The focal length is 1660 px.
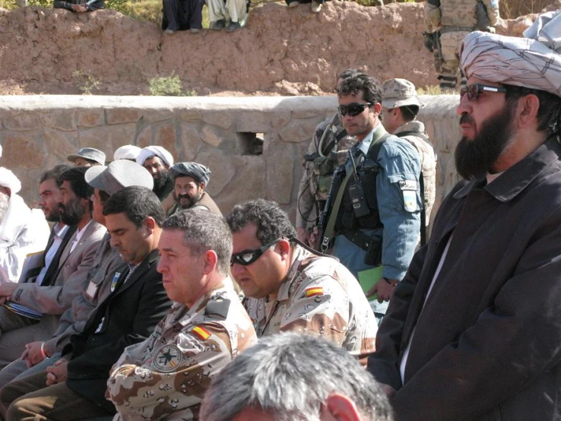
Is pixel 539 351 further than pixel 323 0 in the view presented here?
No

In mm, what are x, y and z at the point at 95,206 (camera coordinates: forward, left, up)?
(9547, 1065, 24)

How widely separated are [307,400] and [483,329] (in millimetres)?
1691

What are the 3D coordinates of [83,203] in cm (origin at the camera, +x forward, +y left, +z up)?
(1052, 125, 5)

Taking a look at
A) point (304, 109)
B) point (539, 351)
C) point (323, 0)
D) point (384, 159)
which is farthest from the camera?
point (323, 0)

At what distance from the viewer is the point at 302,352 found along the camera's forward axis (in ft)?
8.93

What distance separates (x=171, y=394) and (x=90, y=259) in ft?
12.5

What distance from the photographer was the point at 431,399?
4.30 m

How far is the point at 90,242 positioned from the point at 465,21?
9151 mm

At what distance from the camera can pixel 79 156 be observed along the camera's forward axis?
516 inches

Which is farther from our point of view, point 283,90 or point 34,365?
point 283,90

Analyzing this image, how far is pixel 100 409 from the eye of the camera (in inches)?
295

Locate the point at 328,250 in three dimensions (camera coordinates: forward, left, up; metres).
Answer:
(9.02, -0.26, -0.22)

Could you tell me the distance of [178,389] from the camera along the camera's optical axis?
587 centimetres

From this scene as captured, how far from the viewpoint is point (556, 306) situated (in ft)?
13.5

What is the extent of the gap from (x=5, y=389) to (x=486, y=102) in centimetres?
411

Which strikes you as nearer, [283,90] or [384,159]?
[384,159]

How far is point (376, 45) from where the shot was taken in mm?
24875

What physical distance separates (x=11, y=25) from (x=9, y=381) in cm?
1743

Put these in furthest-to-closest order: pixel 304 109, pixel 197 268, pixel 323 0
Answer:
pixel 323 0 > pixel 304 109 > pixel 197 268

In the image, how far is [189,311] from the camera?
634 cm

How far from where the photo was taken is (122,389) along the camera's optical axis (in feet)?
19.5

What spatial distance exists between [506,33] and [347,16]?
3.20 meters
